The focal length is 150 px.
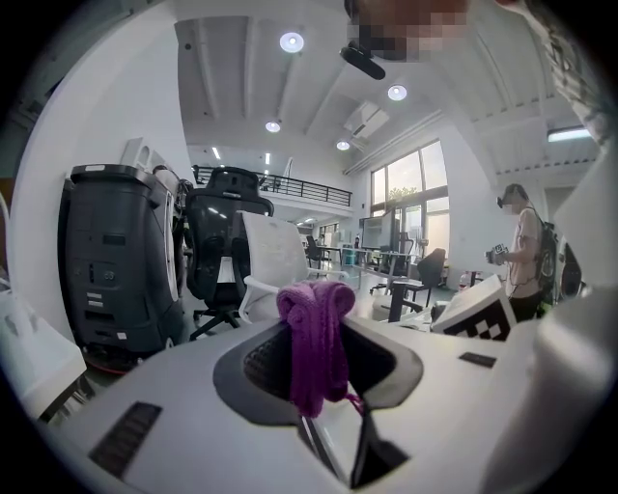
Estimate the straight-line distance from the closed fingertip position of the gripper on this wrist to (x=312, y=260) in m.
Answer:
3.646

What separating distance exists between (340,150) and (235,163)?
464.4 centimetres

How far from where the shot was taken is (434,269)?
1171mm

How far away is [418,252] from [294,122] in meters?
6.417

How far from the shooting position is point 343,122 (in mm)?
4455

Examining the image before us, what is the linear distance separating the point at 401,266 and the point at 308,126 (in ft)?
20.129

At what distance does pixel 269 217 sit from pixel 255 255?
29.1 cm

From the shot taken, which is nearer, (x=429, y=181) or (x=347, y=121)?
(x=429, y=181)

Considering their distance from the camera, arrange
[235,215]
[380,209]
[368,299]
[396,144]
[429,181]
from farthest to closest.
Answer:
1. [380,209]
2. [396,144]
3. [429,181]
4. [368,299]
5. [235,215]

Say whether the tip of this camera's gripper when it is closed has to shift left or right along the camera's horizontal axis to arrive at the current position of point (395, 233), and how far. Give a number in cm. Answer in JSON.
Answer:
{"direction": "right", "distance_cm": 87.6}

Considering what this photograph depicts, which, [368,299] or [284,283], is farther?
[368,299]

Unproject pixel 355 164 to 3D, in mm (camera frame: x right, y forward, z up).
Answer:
(1874, 5580, 3471)

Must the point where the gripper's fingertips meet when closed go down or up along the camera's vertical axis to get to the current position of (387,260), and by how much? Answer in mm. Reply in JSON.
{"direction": "down", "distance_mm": 166}

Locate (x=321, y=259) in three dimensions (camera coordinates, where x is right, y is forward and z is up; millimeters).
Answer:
(221, 3333, -293)

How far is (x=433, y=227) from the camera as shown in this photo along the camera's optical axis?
348.7 centimetres

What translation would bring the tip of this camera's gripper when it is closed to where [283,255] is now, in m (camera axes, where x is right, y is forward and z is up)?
(-0.172, 0.734, 0.001)

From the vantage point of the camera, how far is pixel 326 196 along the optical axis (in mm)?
6280

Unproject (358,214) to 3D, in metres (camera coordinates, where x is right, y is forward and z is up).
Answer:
(2.060, 6.137, 1.385)

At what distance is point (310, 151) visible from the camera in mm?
5678

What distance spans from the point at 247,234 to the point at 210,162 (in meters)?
6.755

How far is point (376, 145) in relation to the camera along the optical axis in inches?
181.77

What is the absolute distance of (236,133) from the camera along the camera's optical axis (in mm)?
4385

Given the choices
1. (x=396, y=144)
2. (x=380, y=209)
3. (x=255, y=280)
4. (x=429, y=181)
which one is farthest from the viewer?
(x=380, y=209)

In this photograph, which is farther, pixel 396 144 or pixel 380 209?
pixel 380 209

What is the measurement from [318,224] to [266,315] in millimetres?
6905

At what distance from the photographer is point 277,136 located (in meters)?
5.001

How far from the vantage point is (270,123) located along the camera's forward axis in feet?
13.146
